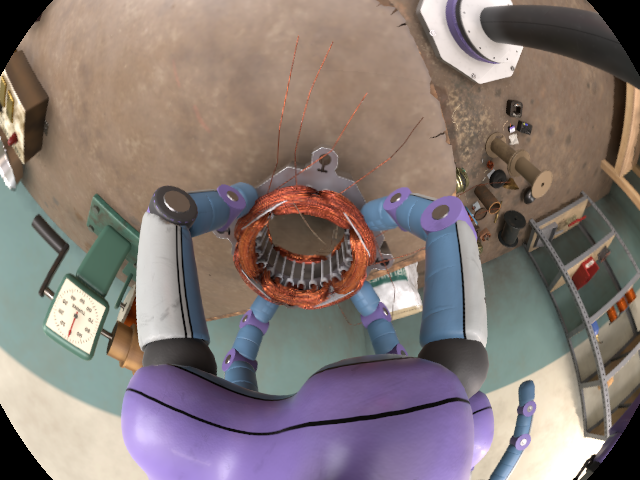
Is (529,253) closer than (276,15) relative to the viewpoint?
No

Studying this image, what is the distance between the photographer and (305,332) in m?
1.043

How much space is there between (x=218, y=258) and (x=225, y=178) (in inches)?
5.31

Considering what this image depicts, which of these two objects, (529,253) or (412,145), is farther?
(529,253)

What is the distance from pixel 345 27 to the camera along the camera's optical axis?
0.319ft

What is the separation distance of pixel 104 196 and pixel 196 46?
242mm

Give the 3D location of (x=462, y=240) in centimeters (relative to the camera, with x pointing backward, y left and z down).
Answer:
(-6.5, -5.1, 0.0)

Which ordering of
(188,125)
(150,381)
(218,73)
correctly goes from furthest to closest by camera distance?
(188,125) > (218,73) > (150,381)

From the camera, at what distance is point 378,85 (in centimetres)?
13.0

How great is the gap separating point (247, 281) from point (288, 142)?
119mm

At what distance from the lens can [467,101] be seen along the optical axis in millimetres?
656

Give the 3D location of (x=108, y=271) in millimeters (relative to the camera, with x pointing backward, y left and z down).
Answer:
(-191, 287, 43)

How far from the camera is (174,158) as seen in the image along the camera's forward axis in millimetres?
169

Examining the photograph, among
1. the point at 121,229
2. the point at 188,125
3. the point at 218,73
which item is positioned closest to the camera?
the point at 218,73

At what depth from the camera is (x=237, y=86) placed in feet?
0.421

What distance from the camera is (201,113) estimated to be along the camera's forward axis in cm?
14.1

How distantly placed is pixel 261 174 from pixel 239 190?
0.073 meters

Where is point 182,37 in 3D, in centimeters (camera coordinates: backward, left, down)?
(-8.8, 10.5, -15.5)

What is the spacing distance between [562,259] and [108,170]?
2511mm

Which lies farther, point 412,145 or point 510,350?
point 510,350

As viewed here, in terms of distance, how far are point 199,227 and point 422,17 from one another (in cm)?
94.4

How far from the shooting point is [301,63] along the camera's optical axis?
0.389 feet

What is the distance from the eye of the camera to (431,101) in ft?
0.439
